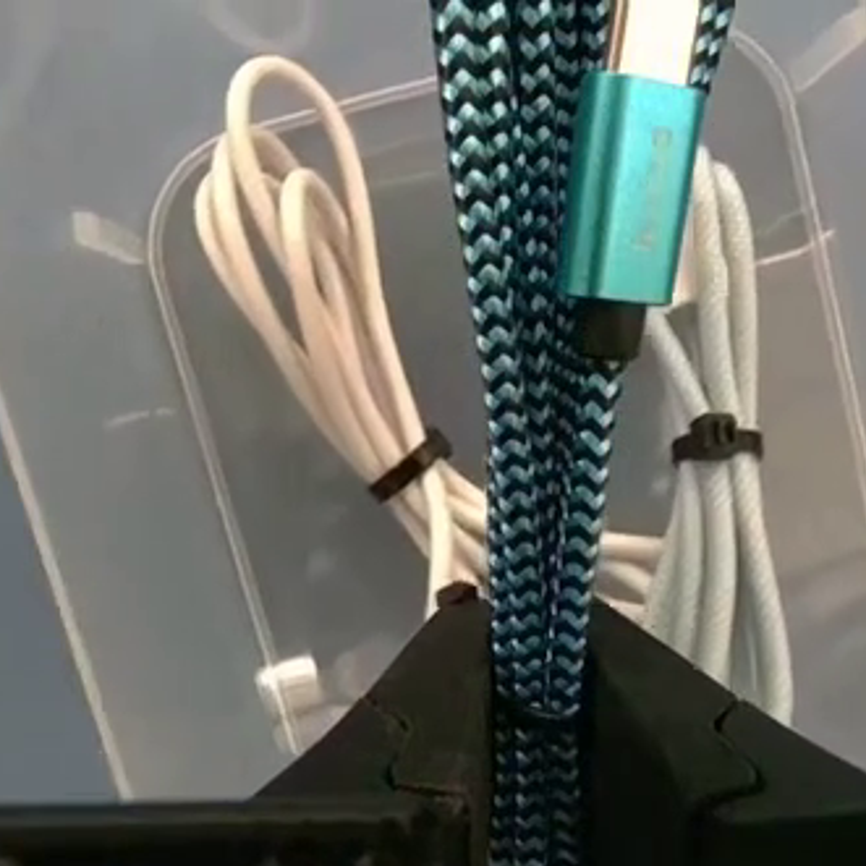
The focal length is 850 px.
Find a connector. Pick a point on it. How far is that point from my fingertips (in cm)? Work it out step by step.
Where the fingertips would meet: at (528, 628), depth ≈ 11.0 cm
Connector: at (642, 105), depth ≈ 7.0 cm
Ahead = object depth - fingertip depth = 7.0 - 11.0 = -4.0 cm
Right of the fingertips ≈ 0.6 cm
Down from the fingertips ≈ -5.0 cm
Distance = sqrt(ahead^2 + right^2 + down^2) = sqrt((-4.0)^2 + 0.6^2 + (-5.0)^2) = 6.4 cm
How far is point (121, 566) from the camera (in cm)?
17.6
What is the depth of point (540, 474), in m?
0.08
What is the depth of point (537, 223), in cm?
7.7
